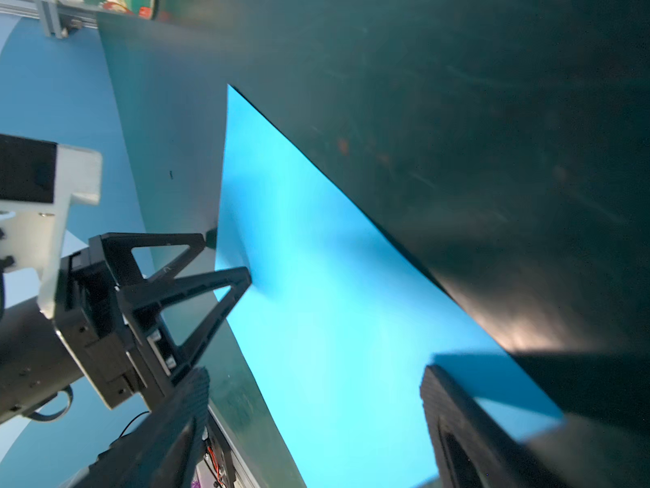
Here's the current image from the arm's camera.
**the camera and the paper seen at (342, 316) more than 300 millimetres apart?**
No

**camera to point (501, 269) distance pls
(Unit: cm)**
It's 7 centimetres away.

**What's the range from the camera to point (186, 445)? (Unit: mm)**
Roughly 83 millimetres.

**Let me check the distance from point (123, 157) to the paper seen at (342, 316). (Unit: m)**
About 0.71 metres, straight-line.

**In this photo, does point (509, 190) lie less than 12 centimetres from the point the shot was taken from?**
Yes

